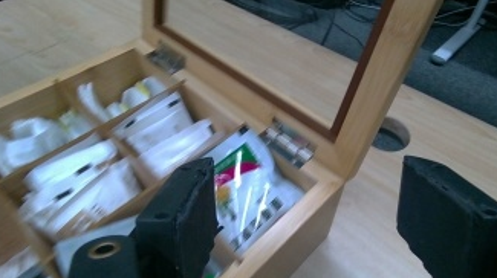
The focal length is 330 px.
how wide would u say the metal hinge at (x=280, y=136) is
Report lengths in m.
0.018 metres
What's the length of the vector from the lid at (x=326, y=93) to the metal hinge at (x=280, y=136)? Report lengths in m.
0.164 metres
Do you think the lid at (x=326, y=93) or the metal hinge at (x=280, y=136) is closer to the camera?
the metal hinge
